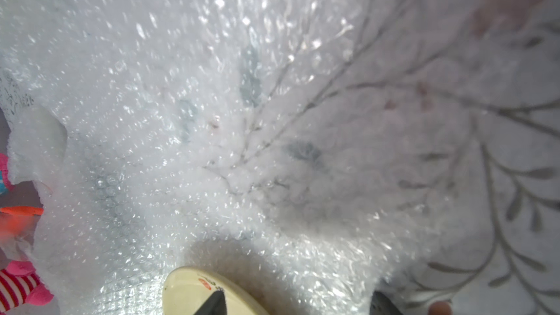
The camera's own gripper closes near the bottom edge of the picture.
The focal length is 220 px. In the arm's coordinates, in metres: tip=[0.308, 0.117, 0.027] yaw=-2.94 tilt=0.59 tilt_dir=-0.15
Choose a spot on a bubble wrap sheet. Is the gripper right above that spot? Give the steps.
Bubble wrap sheet: at (230, 139)
Where the gripper would land: (321, 277)
Gap right in the image ≈ -0.058 m
Gap up in the image ≈ 0.062 m
Image right, in the arm's axes = (cos(yaw), sin(yaw)) = (cos(-2.94), sin(-2.94)) = (-0.980, -0.200)
Image up, in the arm's axes = (-sin(yaw), cos(yaw)) = (0.200, -0.980)
Move = gap right × image right + gap up × image up = -0.058 × (-0.980, -0.200) + 0.062 × (0.200, -0.980) = (0.069, -0.049) m
New position = tip + move = (0.308, 0.117) + (0.069, -0.049) = (0.377, 0.068) m
Distance to move = √(0.069² + (-0.049)²) = 0.085 m
Lined up (within 0.02 m)? 0.085 ≥ 0.02, so no
